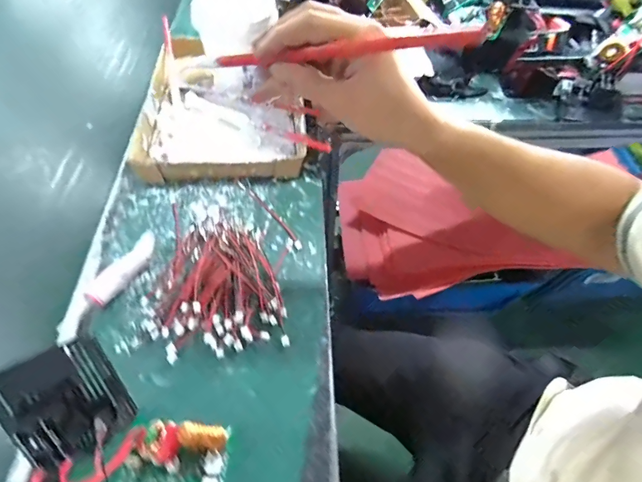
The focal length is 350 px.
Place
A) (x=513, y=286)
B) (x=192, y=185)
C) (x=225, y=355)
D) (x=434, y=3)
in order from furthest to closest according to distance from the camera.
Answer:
(x=513, y=286) > (x=434, y=3) > (x=192, y=185) > (x=225, y=355)

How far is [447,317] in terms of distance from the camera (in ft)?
2.897

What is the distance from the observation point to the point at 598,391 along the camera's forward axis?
0.429m

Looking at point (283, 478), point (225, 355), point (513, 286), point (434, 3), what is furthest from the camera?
point (513, 286)

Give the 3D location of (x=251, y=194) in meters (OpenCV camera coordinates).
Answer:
(-0.096, -0.064, 0.488)

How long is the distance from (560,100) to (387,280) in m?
0.555

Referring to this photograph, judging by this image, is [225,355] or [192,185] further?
[192,185]

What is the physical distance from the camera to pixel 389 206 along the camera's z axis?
1010 mm

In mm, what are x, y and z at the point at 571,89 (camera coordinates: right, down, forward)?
(430, -260, 608)

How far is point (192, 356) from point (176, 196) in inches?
8.79

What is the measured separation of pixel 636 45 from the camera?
535mm

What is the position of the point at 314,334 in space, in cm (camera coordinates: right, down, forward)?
(-0.7, 10.2, 38.5)

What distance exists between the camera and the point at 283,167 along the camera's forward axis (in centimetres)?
48.9

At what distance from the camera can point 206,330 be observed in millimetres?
370

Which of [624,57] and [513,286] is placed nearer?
[624,57]

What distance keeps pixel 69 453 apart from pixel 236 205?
0.305 metres

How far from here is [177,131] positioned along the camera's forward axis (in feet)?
1.792

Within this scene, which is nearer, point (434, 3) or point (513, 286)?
point (434, 3)

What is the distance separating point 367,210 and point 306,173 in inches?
21.64

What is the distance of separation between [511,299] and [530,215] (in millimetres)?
610

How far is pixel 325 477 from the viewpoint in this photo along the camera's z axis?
31.7 centimetres

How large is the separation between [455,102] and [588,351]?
0.622 m

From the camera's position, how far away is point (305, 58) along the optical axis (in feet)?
0.826
